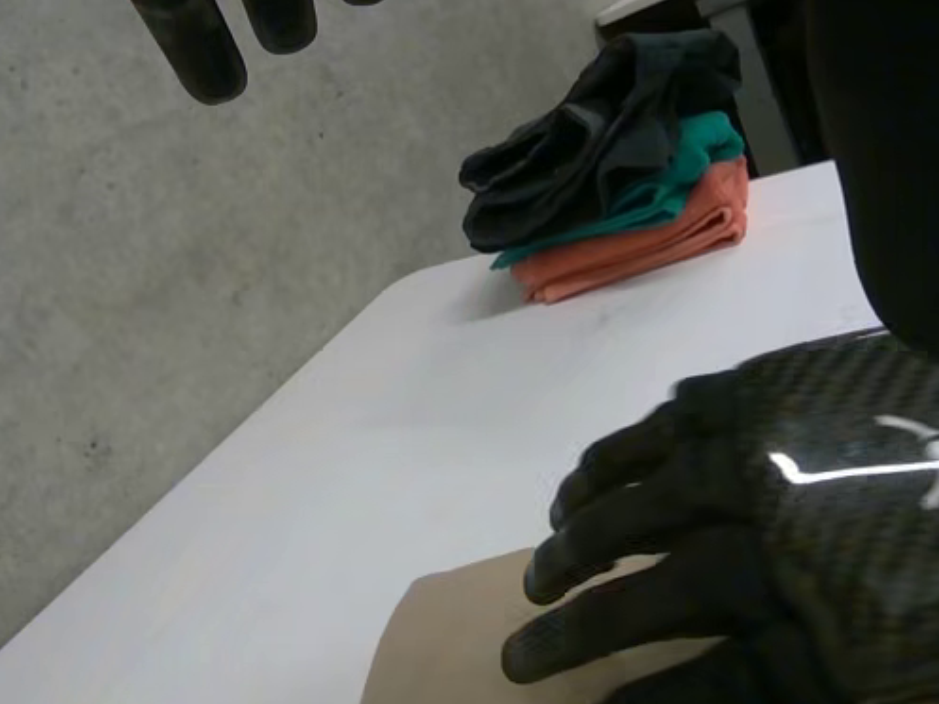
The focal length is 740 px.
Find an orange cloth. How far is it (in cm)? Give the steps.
Pixel: (713, 221)
Endpoints: (531, 301), (747, 192)
Size in the image = √((747 - 531)² + (301 - 192)²) = 242 px
Physical size ≈ 21.2 cm
Depth = focal length · physical size / size in the image = 740 · 21.2 / 242 = 64.8 cm
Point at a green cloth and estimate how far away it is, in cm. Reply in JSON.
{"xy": [652, 202], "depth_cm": 60.7}
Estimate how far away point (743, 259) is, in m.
0.585
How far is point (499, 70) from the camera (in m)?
1.321
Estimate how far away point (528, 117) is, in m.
1.376
